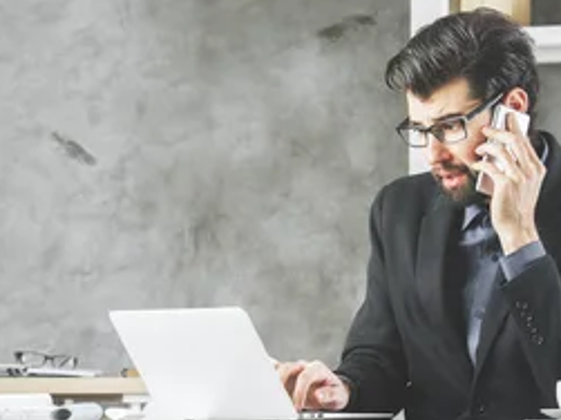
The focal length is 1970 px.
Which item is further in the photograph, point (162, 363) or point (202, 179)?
point (202, 179)

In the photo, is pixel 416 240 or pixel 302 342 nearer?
pixel 416 240

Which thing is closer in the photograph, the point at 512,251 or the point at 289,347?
the point at 512,251

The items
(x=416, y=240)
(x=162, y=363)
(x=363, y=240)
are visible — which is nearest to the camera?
(x=162, y=363)

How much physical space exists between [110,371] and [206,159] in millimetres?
604

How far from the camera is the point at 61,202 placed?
5.21 m

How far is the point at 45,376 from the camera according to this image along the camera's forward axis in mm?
4642

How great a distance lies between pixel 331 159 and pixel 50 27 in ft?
2.80

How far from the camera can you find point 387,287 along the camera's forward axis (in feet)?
11.3

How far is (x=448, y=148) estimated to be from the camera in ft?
10.7

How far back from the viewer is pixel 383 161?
16.3 ft

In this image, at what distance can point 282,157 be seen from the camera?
199 inches

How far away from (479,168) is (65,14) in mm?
2295

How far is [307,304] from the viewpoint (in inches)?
197

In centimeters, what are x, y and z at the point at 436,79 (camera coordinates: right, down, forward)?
(26, -22, 331)

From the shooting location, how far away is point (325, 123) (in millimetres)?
5011

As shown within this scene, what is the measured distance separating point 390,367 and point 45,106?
82.1 inches

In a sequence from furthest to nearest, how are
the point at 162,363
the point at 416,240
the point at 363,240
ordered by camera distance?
the point at 363,240 > the point at 416,240 > the point at 162,363

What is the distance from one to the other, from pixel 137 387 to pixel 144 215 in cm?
75

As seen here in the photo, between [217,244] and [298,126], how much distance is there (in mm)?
371

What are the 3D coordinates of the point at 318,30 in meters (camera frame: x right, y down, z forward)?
(0.10, -0.46, 5.03)

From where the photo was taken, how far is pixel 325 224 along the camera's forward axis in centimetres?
500

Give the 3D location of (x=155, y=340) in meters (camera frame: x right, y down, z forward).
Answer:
(-0.18, 0.19, 2.82)
